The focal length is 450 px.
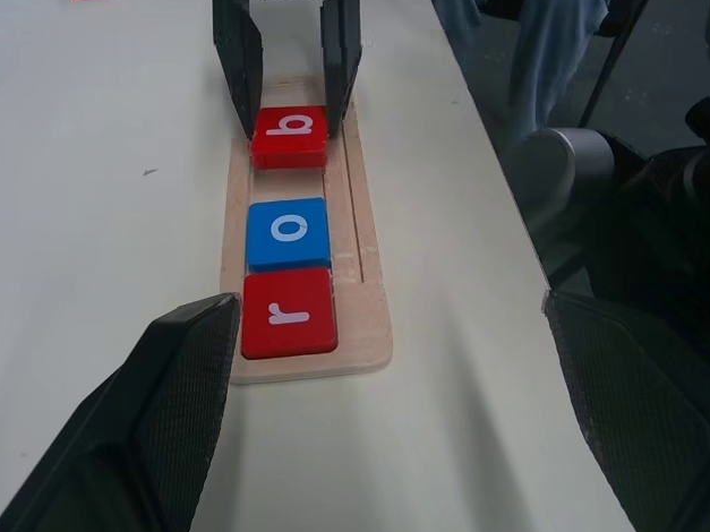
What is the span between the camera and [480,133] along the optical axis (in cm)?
21.3

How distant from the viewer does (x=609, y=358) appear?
0.256 feet

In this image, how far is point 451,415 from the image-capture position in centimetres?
13.7

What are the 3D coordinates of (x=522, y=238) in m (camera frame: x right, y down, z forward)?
(0.066, -0.011, 0.177)

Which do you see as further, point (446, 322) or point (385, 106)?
point (385, 106)

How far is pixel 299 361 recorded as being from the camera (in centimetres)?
13.8

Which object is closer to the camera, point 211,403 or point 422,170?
point 211,403

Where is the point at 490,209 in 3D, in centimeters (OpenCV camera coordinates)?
(5.6, -2.3, 18.5)

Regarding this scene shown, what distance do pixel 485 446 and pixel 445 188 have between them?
10.6 centimetres

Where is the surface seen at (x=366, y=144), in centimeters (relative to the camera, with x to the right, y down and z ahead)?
(0.5, -5.6, 20.8)

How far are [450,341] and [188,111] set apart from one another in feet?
0.556

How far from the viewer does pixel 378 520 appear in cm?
12.1

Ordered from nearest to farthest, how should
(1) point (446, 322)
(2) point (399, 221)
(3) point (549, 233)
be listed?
1. (1) point (446, 322)
2. (2) point (399, 221)
3. (3) point (549, 233)

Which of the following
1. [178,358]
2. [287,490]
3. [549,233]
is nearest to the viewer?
[178,358]

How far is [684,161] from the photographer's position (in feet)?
1.003

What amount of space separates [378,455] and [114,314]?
0.103 meters

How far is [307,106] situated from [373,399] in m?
0.132

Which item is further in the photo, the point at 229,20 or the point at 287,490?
the point at 229,20

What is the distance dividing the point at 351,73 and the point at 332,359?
123 mm

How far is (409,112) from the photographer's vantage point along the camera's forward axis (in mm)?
222

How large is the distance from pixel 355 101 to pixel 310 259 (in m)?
0.109

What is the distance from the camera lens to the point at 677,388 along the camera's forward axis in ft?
0.203

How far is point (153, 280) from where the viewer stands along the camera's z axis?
166 millimetres
